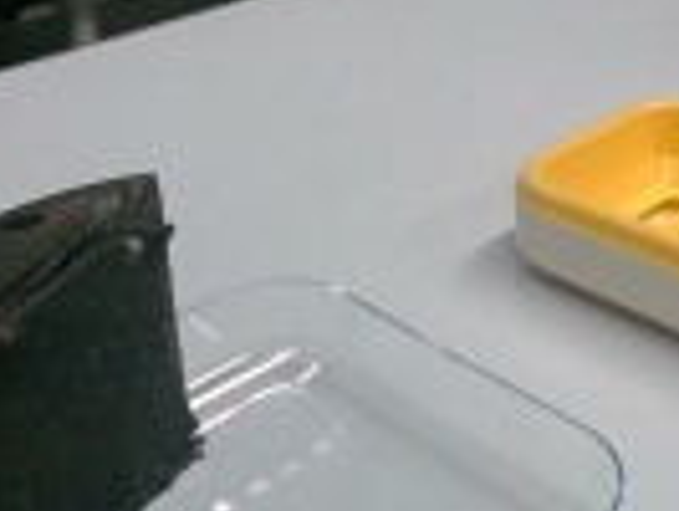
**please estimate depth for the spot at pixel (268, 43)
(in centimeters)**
57.0

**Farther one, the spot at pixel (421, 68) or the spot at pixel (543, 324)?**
spot at pixel (421, 68)

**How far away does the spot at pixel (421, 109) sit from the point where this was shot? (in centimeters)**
49.0

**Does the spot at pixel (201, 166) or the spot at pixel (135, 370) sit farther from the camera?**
spot at pixel (201, 166)

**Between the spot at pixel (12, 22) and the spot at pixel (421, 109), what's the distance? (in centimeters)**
208.9

